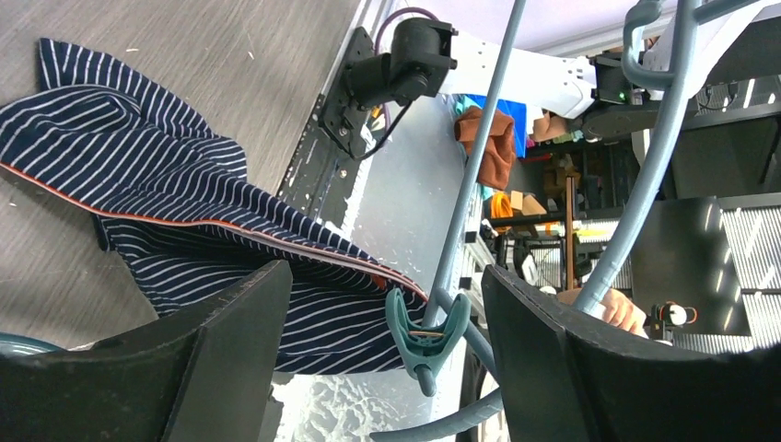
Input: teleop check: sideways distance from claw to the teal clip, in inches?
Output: Right: 0.6 in
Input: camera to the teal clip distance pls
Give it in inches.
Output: 6.4 in
